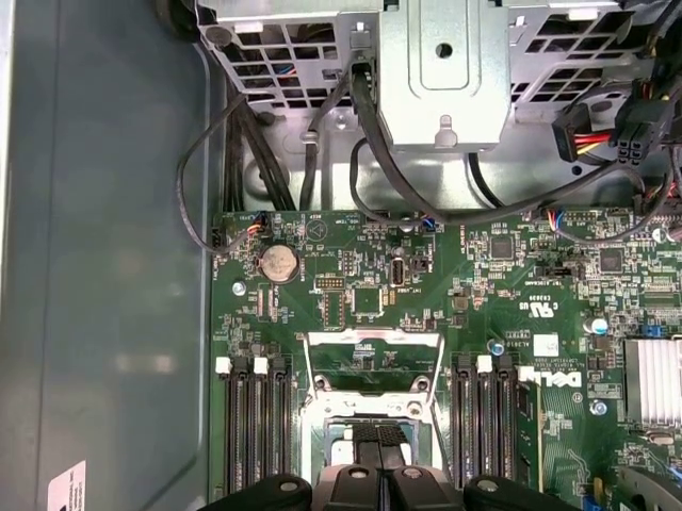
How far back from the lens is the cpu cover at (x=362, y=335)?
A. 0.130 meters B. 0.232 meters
B
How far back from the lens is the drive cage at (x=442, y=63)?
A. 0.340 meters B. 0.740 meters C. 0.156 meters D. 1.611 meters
C
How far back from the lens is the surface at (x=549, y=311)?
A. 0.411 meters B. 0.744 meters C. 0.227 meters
C
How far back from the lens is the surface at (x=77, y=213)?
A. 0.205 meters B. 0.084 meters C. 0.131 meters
C
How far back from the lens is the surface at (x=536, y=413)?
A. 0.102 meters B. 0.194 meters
B
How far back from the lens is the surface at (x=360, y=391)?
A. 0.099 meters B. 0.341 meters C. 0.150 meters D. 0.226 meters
D
